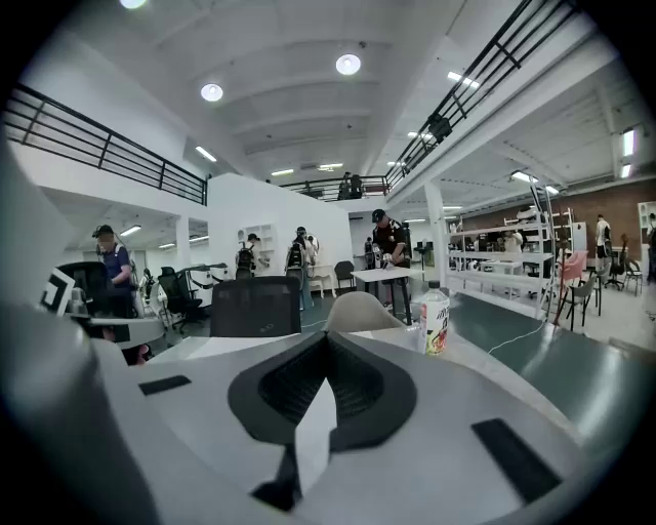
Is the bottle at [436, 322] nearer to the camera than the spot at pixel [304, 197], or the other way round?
the bottle at [436, 322]
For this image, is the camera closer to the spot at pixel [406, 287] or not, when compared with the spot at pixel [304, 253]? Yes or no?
yes
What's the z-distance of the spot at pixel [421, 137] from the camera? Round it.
246 cm
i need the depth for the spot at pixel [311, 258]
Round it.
311 cm
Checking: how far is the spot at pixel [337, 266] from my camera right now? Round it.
319 cm
